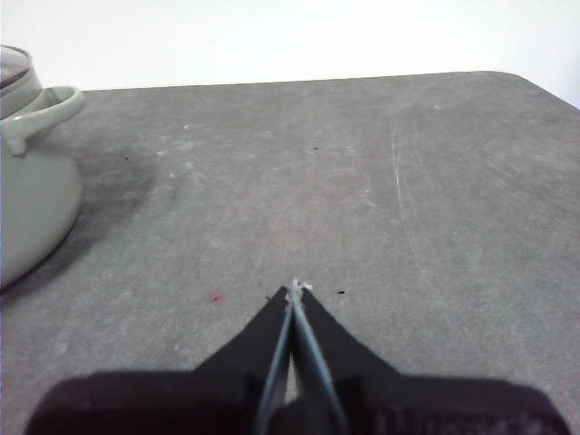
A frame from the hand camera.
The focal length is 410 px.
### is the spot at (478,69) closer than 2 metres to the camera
yes

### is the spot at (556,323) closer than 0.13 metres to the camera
no

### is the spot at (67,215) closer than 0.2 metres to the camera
no

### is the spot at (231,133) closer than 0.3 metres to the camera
no

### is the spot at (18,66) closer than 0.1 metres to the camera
no

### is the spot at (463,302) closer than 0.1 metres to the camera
no

